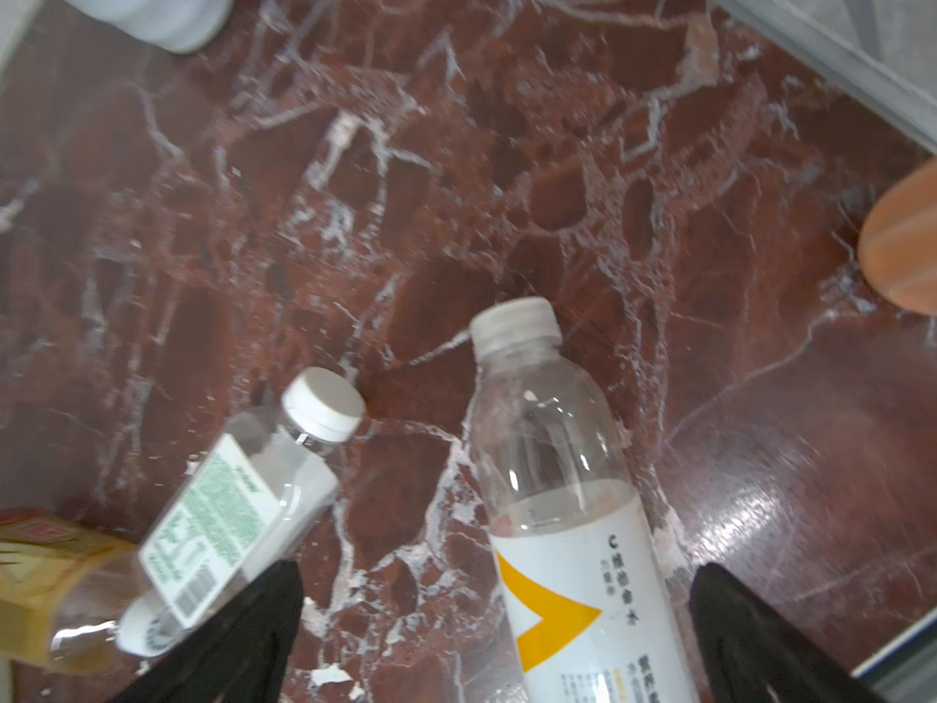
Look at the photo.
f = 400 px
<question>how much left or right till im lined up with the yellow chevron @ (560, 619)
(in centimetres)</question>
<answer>right by 2.7 centimetres</answer>
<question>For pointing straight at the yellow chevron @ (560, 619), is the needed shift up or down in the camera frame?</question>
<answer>down</answer>
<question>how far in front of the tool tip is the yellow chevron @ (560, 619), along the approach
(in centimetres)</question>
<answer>2.5 centimetres</answer>
